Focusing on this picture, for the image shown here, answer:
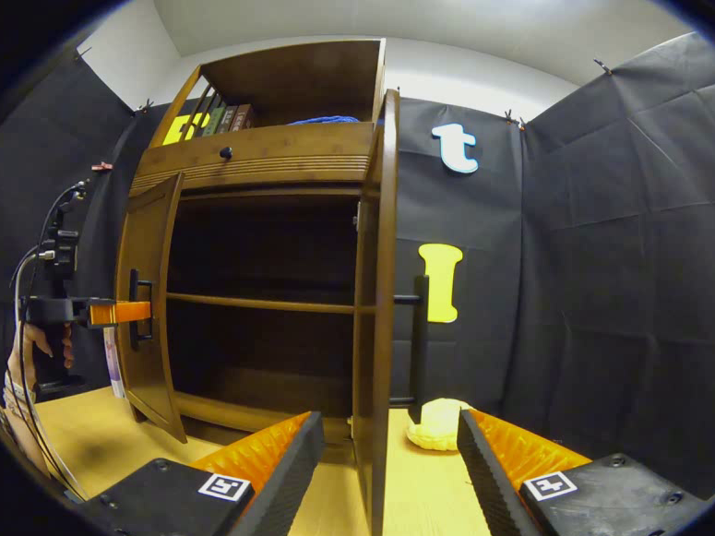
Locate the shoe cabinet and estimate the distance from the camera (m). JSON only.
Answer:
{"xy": [268, 172], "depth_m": 0.497}

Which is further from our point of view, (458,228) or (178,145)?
(458,228)

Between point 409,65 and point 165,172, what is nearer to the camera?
point 165,172

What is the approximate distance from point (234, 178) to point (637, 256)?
3.187ft

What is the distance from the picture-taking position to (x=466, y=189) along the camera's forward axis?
42.44 inches

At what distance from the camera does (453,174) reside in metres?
1.084

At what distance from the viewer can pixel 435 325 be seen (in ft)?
3.406

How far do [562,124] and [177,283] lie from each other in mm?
1445

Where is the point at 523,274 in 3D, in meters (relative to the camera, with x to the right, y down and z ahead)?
(0.645, 0.024, 1.022)

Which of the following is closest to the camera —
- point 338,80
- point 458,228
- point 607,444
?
point 607,444

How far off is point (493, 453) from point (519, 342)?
109.6 centimetres

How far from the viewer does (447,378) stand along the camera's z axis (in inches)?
40.24

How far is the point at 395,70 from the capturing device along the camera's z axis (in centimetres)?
118.9

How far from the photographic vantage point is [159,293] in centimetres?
29.0

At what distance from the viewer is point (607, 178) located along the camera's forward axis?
2.019 feet

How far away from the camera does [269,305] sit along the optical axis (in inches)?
19.03

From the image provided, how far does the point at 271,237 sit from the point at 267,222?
0.050 m

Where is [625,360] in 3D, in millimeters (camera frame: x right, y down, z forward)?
(702, 272, 500)
